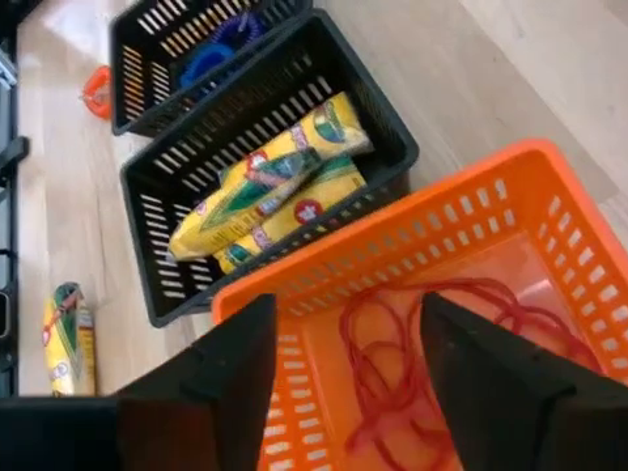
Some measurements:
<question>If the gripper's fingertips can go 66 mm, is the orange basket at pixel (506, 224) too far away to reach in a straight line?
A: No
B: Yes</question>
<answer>B</answer>
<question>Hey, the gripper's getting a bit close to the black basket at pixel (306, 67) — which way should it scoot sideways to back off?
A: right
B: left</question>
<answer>A</answer>
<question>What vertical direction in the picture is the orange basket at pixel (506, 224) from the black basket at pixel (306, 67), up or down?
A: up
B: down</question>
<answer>B</answer>
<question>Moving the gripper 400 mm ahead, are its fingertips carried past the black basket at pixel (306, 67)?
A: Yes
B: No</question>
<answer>A</answer>
